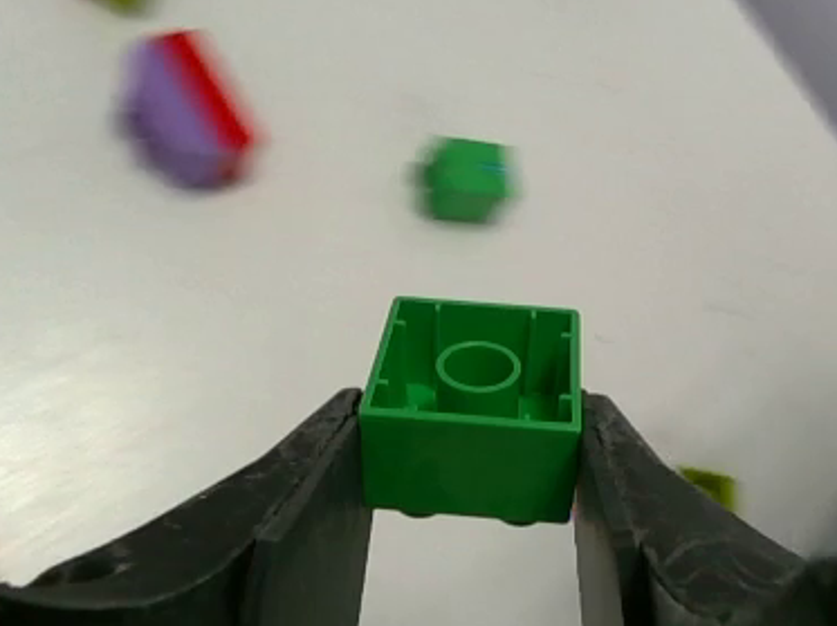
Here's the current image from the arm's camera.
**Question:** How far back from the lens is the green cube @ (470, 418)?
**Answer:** 12.7cm

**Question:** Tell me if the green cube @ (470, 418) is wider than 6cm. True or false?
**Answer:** false

